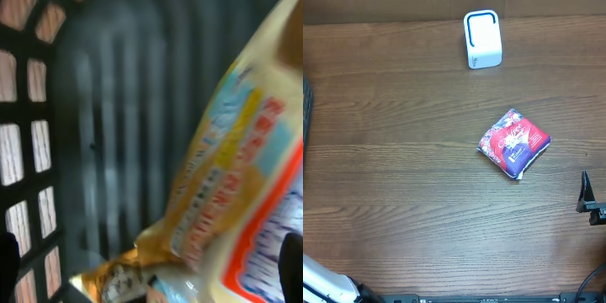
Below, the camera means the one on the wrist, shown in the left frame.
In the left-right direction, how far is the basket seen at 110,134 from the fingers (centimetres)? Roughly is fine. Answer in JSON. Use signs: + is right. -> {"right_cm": -2}
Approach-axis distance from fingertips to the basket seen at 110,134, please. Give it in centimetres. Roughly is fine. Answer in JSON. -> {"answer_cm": 8}
